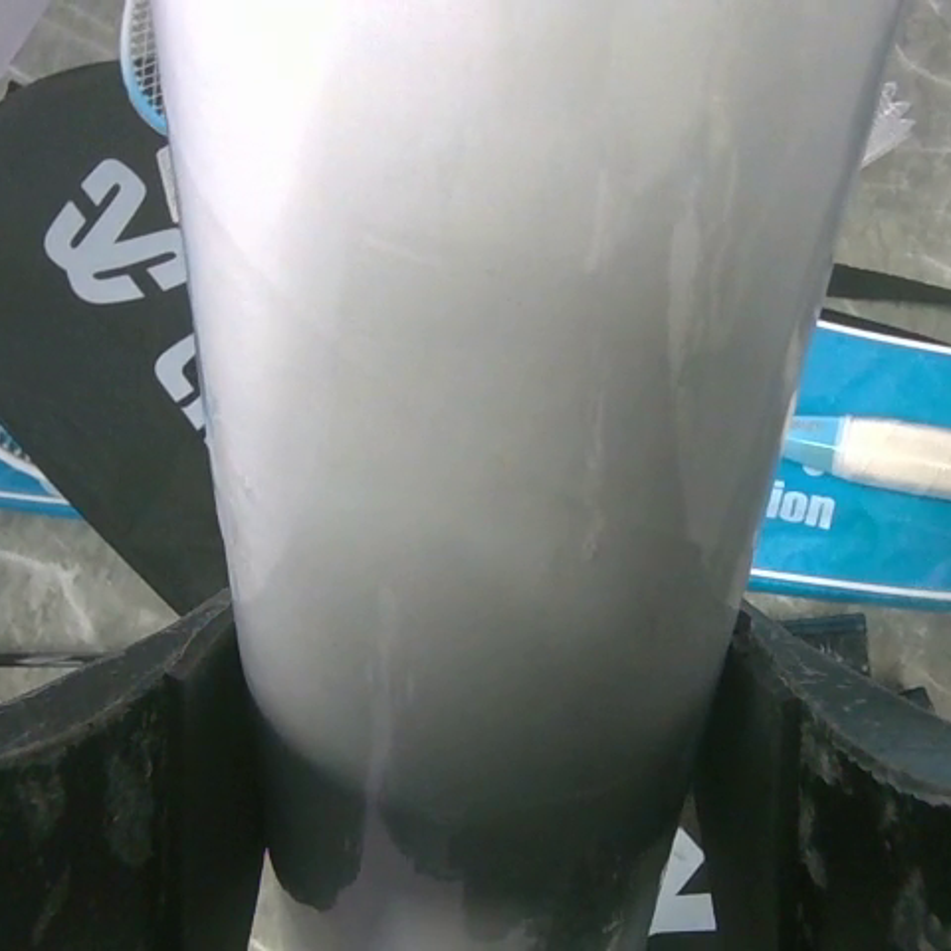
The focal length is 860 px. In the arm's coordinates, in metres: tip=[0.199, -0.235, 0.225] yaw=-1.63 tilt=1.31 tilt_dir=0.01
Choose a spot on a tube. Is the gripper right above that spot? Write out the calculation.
Tube: at (510, 189)
Spot straight below the gripper: (493, 581)
Gap right in the image ≈ 0.026 m
Gap up in the image ≈ 0.000 m
Image right, in the arm's axes = (cos(yaw), sin(yaw)) = (cos(-1.63), sin(-1.63)) = (-0.059, -0.998)
Image up, in the arm's axes = (-sin(yaw), cos(yaw)) = (0.998, -0.059)
Move = gap right × image right + gap up × image up = 0.026 × (-0.059, -0.998) + 0.000 × (0.998, -0.059) = (-0.002, -0.026) m
Target = tip + move = (0.199, -0.235) + (-0.002, -0.026) = (0.197, -0.261) m
Length of the move = √((-0.002)² + (-0.026)²) = 0.026 m
Lined up (within 0.02 m)? 0.026 ≥ 0.02, so no
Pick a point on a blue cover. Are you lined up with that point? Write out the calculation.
Blue cover: at (860, 543)
Spot straight below the gripper: (493, 581)
Gap right in the image ≈ 0.092 m
Gap up in the image ≈ 0.069 m
Image right, in the arm's axes = (cos(yaw), sin(yaw)) = (cos(-1.63), sin(-1.63)) = (-0.059, -0.998)
Image up, in the arm's axes = (-sin(yaw), cos(yaw)) = (0.998, -0.059)
Move = gap right × image right + gap up × image up = 0.092 × (-0.059, -0.998) + 0.069 × (0.998, -0.059) = (0.063, -0.096) m
Target = tip + move = (0.199, -0.235) + (0.063, -0.096) = (0.262, -0.331) m
Length of the move = √(0.063² + (-0.096)²) = 0.115 m
Lined up (within 0.02 m)? 0.115 ≥ 0.02, so no
